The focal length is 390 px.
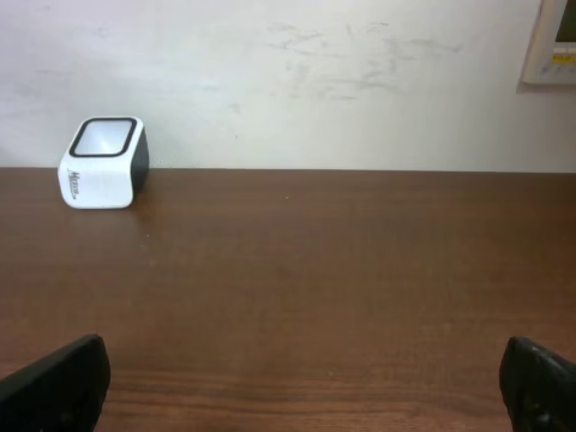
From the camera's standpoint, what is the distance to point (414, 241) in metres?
0.45

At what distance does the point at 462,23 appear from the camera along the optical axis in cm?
53.5

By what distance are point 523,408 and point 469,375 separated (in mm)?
238

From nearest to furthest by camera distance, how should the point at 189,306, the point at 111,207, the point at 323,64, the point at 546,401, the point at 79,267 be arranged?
the point at 546,401, the point at 189,306, the point at 79,267, the point at 111,207, the point at 323,64

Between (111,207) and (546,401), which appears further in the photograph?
(111,207)

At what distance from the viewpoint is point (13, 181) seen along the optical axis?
1.942 feet

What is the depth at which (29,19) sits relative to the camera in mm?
544

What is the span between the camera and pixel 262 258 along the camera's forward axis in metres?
0.42

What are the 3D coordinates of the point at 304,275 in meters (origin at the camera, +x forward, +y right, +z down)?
(0.397, 0.017, 0.060)

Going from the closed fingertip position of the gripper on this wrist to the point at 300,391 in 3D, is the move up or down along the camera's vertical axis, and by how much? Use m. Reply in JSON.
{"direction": "down", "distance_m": 0.092}

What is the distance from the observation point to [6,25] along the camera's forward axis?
54.9cm

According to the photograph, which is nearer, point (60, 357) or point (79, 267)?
point (60, 357)

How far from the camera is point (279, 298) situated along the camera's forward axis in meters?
0.37

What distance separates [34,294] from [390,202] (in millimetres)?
428

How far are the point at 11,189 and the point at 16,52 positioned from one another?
0.20 meters

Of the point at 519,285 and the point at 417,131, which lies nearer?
the point at 519,285

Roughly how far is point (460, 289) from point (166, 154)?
48.0 centimetres

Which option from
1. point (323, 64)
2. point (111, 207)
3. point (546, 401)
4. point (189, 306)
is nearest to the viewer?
point (546, 401)

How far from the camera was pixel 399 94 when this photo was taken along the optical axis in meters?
0.58

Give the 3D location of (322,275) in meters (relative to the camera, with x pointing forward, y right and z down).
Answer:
(0.397, 0.035, 0.060)

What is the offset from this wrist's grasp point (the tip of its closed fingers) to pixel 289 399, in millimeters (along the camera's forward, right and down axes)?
(179, -1, 95)

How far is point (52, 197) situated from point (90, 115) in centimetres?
14.3

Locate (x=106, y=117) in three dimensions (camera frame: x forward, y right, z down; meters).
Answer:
(0.607, -0.280, -0.153)

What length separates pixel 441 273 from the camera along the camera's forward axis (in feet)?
1.32

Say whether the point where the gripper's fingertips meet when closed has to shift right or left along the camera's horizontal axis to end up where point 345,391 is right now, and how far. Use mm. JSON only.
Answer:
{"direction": "right", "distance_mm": 38}

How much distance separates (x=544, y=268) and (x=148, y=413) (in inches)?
15.97

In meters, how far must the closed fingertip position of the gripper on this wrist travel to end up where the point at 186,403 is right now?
0.21
